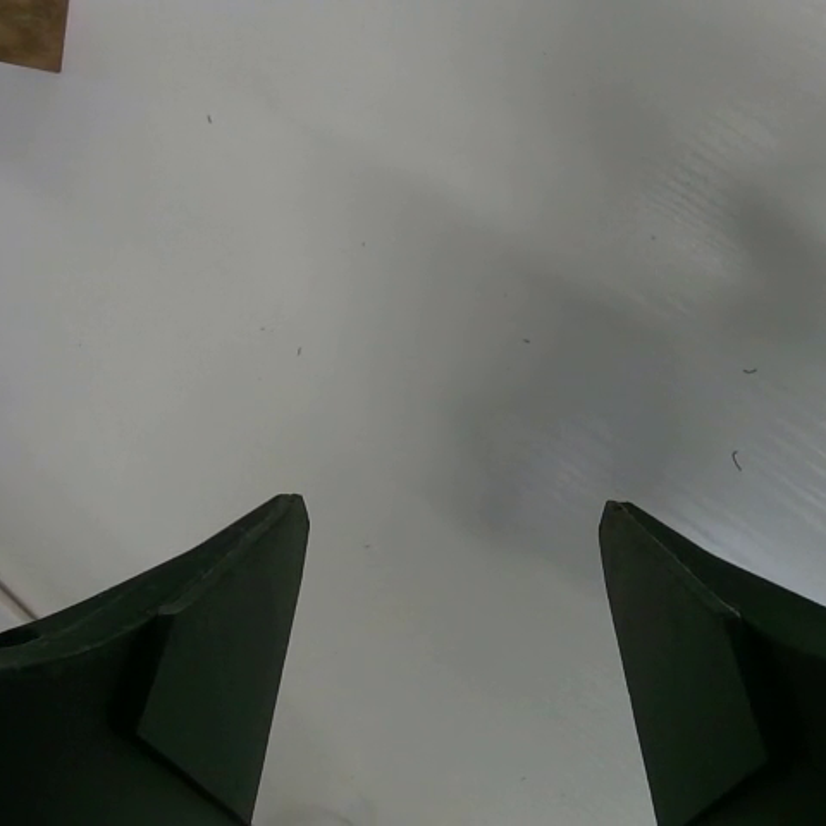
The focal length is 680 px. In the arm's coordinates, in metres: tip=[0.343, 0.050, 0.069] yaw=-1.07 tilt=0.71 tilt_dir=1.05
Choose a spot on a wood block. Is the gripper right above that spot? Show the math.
Wood block: pixel (21, 33)
Where the gripper would land: (555, 425)
Gap right in the picture ≈ -0.206 m
Gap up in the picture ≈ 0.137 m
Picture right, in the arm's axes = (cos(yaw), sin(yaw)) = (cos(-1.07), sin(-1.07)) = (0.480, -0.877)
Picture up, in the arm's axes = (-sin(yaw), cos(yaw)) = (0.877, 0.480)
Move = gap right × picture right + gap up × picture up = -0.206 × (0.480, -0.877) + 0.137 × (0.877, 0.480) = (0.021, 0.246) m
Target = tip + move = (0.343, 0.050) + (0.021, 0.246) = (0.364, 0.296) m
Distance to move = √(0.021² + 0.246²) = 0.247 m
Lined up (within 0.02 m)? 0.247 ≥ 0.02, so no
